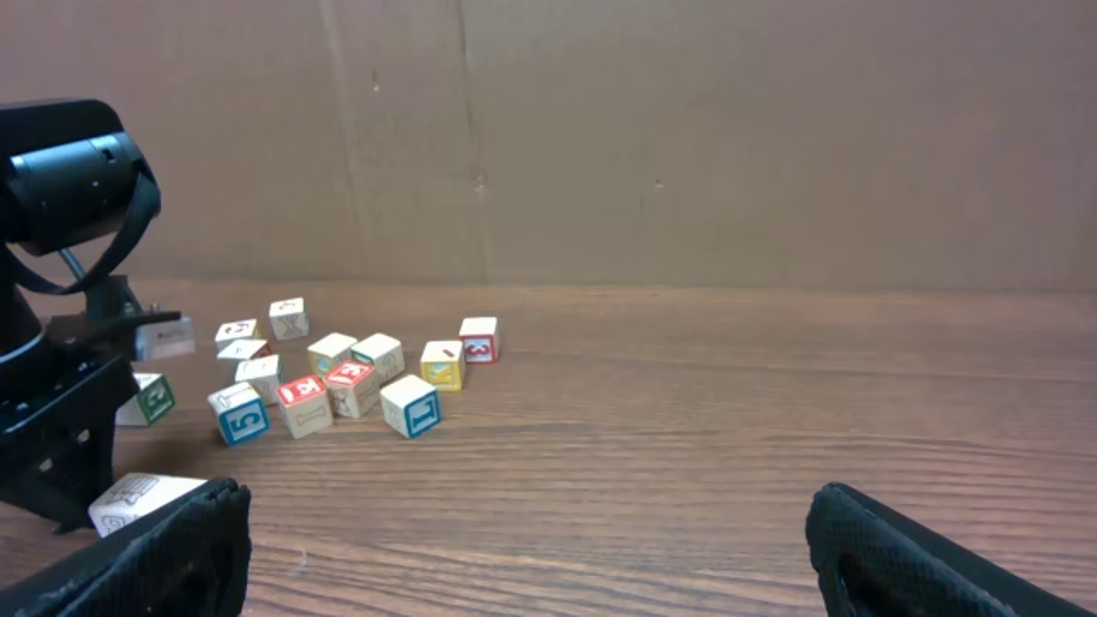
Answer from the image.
Pulling a string tight with the lettered cube @ (237, 405) as the anchor and the animal cube @ (408, 396) as the far end, which way does it stretch in the image, left or right?

Right.

Would a gripper moving from the animal cube @ (408, 396) to the lettered cube @ (237, 405) need to go leftward in the frame?

Yes.

